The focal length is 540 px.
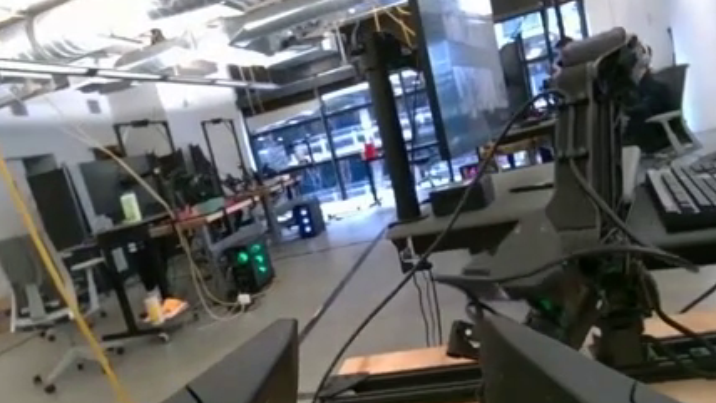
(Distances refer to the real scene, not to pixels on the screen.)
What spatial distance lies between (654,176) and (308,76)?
4928 millimetres

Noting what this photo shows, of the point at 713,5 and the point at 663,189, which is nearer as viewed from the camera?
the point at 663,189

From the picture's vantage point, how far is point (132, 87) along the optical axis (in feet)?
18.322

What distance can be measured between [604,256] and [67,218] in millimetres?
4272

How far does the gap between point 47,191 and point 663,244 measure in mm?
4297

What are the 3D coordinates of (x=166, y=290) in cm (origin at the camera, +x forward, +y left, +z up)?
(446.9, 162.3, -75.1)

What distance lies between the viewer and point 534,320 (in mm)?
489

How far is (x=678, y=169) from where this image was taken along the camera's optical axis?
120.3 cm

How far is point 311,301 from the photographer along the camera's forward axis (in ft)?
13.570

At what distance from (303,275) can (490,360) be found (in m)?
4.965

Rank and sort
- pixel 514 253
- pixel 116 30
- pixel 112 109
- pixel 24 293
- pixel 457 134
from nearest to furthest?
pixel 514 253
pixel 457 134
pixel 24 293
pixel 116 30
pixel 112 109

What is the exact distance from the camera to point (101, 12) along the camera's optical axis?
465.3 cm

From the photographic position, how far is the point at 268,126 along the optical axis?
18.766 ft

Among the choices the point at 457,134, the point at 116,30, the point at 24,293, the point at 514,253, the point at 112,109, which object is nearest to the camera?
the point at 514,253

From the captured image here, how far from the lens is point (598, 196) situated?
50.7cm

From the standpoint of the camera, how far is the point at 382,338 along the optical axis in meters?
3.086

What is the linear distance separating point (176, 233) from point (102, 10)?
2.037 m

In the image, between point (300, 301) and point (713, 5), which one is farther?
point (713, 5)

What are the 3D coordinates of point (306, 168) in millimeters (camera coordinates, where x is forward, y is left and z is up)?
(5710, 543, 342)

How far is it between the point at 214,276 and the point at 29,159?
93.17 inches

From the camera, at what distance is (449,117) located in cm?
100.3

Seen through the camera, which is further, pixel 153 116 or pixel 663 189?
pixel 153 116

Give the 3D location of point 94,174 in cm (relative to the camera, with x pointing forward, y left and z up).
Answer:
(410.0, 203.4, 20.5)
